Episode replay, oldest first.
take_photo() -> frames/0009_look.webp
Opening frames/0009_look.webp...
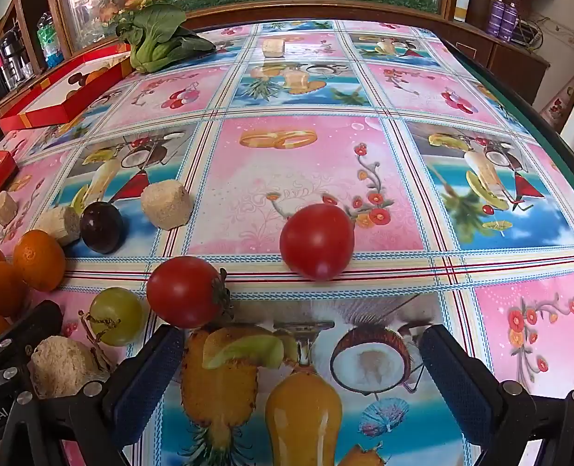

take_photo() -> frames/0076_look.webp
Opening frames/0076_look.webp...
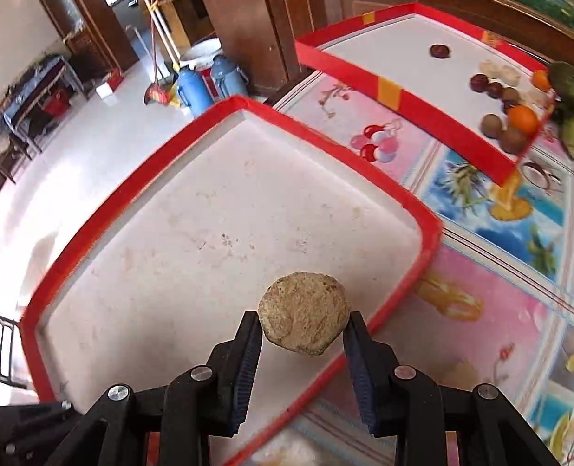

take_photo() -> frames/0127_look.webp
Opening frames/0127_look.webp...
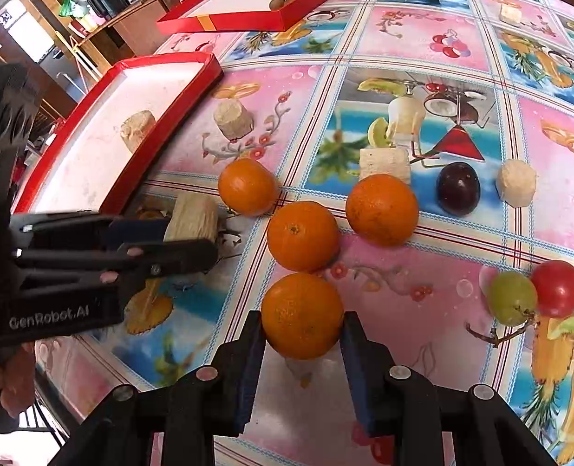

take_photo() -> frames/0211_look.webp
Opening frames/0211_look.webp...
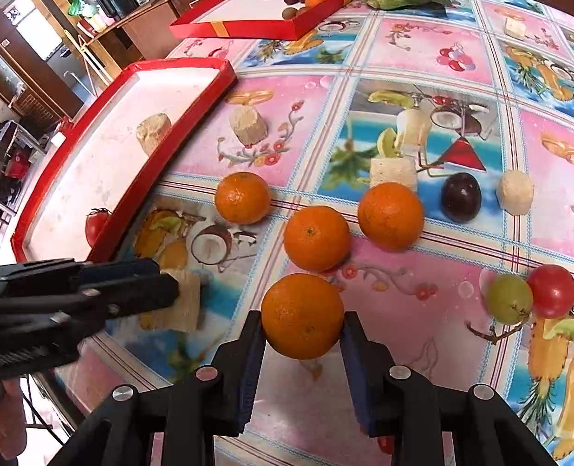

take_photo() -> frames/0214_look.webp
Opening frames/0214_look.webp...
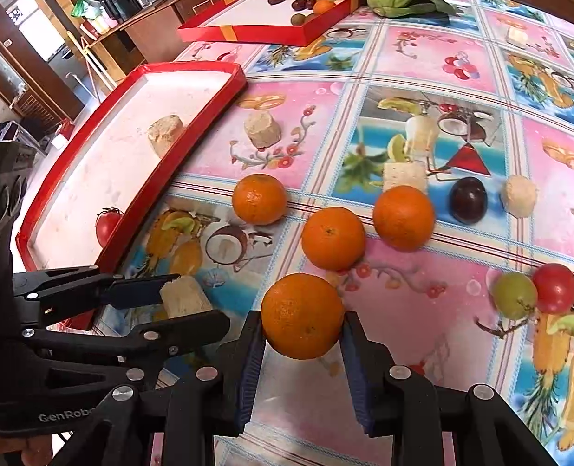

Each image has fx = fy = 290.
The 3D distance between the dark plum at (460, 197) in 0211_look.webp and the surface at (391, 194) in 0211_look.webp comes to 1.7 inches.
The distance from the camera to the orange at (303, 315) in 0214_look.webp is 4.1 inches.
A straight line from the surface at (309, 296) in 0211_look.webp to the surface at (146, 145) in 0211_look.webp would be 8.6 inches long.
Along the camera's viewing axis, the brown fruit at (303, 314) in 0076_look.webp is 4.1 inches out.
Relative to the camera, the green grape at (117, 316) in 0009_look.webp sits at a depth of 3.7 inches.
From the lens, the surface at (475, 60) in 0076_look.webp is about 10.3 inches away.
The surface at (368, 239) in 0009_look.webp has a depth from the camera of 5.6 inches.
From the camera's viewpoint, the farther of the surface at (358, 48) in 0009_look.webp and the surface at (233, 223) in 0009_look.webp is the surface at (358, 48) in 0009_look.webp.
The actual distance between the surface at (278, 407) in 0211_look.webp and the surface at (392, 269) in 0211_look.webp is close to 3.9 inches.
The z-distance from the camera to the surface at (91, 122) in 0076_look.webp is 82.6 inches.
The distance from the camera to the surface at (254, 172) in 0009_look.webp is 6.9 inches.
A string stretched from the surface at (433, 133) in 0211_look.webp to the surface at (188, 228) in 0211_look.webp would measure 7.6 inches.
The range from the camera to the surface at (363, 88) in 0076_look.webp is 9.7 inches.
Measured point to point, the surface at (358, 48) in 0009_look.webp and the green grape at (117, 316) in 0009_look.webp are 16.9 inches apart.
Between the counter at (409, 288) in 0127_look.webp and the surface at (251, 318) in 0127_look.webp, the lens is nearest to the surface at (251, 318) in 0127_look.webp.
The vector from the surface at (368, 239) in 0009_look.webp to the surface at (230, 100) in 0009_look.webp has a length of 7.2 inches.
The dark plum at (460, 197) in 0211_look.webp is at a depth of 5.3 inches.
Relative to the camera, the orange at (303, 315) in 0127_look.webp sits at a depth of 4.1 inches.
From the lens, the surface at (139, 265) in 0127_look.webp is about 4.5 inches away.
